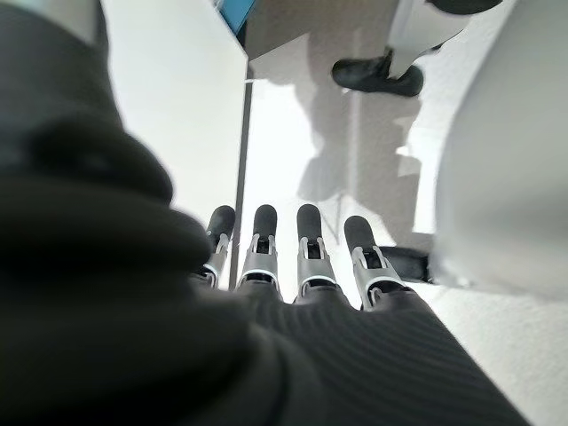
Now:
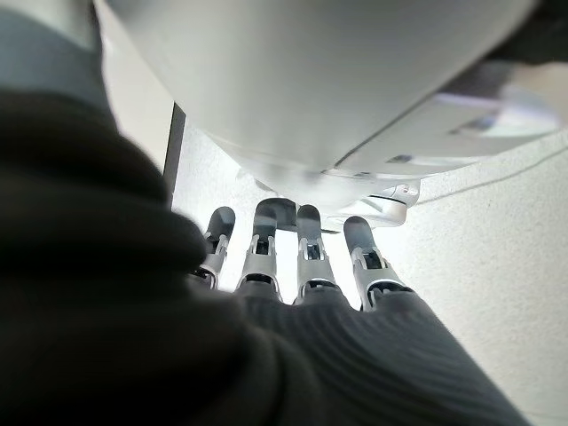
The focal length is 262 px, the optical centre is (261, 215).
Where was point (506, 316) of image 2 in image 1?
out of view
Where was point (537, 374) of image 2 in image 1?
out of view
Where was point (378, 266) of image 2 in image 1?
on the gripper
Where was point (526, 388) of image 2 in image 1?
out of view
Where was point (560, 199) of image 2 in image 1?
out of view
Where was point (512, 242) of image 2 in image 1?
out of view
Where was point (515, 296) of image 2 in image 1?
out of view
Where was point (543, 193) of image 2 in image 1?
out of view
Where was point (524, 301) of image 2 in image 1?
out of view
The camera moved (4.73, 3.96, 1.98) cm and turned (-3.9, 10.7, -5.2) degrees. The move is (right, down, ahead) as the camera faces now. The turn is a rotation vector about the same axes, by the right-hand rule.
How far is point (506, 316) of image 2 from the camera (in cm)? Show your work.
Match in image 1: out of view, so can't triangulate
Depth by eye ≈ 47.4 cm
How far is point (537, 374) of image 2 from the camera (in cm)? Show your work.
Match in image 1: out of view, so can't triangulate
Depth by eye ≈ 46.8 cm
